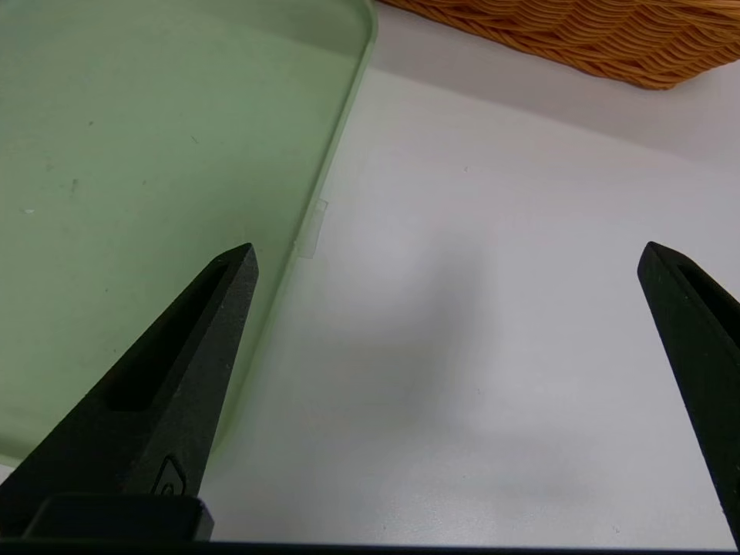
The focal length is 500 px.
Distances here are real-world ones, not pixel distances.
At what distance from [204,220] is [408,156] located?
104 millimetres

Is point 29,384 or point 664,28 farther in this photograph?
point 664,28

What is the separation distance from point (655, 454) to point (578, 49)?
0.699ft

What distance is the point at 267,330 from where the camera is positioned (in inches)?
8.66

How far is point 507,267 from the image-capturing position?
0.785 feet

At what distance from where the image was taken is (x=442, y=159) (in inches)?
10.10

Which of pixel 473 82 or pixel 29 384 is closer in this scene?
pixel 29 384

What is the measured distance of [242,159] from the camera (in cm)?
24.6

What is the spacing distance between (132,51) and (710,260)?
0.316 meters

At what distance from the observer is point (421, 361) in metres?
0.221

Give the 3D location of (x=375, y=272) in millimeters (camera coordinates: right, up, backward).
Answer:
(3, 2, -233)

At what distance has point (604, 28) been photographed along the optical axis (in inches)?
9.59

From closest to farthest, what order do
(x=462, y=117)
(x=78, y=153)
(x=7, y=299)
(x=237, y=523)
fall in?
(x=237, y=523) < (x=7, y=299) < (x=78, y=153) < (x=462, y=117)

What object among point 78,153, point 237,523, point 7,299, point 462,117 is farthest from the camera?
point 462,117

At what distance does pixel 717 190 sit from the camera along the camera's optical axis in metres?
0.264

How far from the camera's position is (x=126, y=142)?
0.800ft

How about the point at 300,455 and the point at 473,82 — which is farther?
the point at 473,82

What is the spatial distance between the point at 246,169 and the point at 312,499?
151mm

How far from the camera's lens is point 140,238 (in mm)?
229

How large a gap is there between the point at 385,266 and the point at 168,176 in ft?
0.360

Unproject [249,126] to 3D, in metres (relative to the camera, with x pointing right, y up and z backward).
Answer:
(-0.059, 0.075, -0.252)

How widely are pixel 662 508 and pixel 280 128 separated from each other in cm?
24.9

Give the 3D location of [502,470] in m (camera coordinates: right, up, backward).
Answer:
(0.056, -0.082, -0.208)
